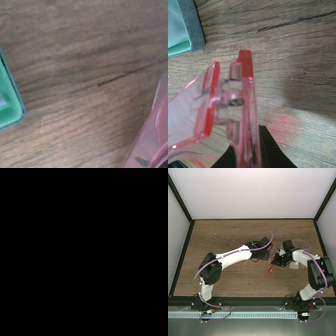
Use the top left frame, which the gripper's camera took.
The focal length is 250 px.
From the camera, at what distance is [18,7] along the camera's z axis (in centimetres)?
19.7

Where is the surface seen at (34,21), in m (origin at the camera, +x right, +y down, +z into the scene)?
(-0.038, -0.048, 0.199)

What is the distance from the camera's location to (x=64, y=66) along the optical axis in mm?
199

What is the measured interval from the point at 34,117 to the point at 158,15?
0.442 feet

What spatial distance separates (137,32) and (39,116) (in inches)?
4.18

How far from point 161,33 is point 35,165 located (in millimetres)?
151

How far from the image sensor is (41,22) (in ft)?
0.66

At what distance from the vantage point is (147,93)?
212 millimetres

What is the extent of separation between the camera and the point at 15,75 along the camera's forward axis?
19.0cm

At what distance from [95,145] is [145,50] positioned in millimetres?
89

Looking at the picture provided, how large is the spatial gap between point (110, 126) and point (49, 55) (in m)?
0.07

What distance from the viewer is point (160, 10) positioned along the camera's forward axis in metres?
0.23

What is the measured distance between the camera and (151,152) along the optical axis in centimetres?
13.8

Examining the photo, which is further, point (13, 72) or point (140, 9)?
point (140, 9)

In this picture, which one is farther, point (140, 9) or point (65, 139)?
point (140, 9)

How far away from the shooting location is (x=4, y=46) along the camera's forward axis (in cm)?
19.1

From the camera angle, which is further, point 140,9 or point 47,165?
point 140,9

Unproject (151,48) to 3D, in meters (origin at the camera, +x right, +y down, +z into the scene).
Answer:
(0.057, -0.029, 0.218)

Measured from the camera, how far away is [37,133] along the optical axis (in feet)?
0.62

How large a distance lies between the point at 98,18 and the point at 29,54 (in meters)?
0.06

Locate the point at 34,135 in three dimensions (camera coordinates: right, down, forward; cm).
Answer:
(-3.7, 3.9, 18.7)
